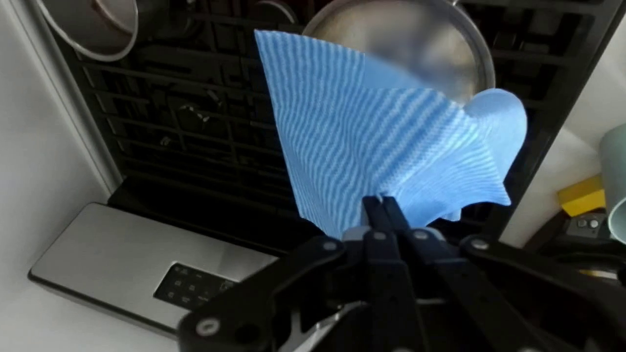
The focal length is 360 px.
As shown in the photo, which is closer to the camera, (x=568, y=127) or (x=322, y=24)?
(x=322, y=24)

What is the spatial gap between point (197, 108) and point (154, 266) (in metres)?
0.299

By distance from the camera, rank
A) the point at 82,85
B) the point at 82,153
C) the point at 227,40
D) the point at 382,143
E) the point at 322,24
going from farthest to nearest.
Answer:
1. the point at 82,153
2. the point at 82,85
3. the point at 227,40
4. the point at 322,24
5. the point at 382,143

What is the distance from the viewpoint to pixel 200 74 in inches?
21.79

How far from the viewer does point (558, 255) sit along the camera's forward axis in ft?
1.677

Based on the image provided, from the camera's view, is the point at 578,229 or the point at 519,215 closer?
the point at 578,229

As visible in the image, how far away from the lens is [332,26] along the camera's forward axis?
32.4cm

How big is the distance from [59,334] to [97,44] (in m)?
0.543

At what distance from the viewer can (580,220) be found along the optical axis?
47.8cm

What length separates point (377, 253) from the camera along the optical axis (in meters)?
0.114

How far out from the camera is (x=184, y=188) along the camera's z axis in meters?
0.745

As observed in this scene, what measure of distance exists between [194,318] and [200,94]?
1.799 ft

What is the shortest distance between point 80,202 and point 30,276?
199mm

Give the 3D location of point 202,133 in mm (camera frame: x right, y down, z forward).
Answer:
(-196, -78, 629)

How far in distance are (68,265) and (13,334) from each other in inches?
6.60

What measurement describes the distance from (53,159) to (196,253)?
370mm

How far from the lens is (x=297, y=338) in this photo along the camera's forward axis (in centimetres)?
10.8

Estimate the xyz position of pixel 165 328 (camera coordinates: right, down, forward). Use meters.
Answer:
(-0.247, 0.249, 0.595)

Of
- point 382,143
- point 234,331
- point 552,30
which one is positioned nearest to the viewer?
point 234,331

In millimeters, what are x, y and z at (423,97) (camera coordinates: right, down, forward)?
(50, -38, 166)

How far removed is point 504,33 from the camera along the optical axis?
40.4 cm

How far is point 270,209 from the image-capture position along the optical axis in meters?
0.679

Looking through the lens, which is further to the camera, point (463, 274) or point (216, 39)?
point (216, 39)
